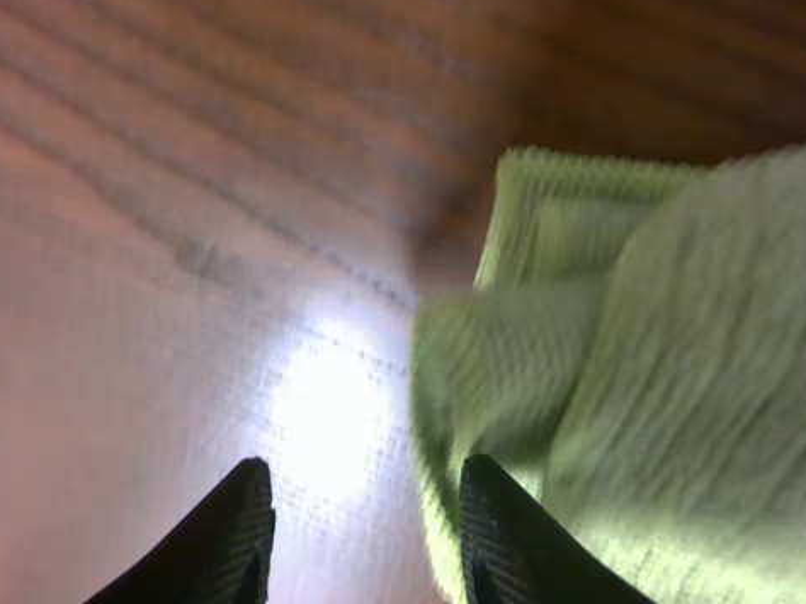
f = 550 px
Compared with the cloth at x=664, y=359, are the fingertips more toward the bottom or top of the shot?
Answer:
Bottom.
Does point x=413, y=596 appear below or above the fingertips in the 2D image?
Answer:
Below.
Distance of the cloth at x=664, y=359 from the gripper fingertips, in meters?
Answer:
0.064 metres.
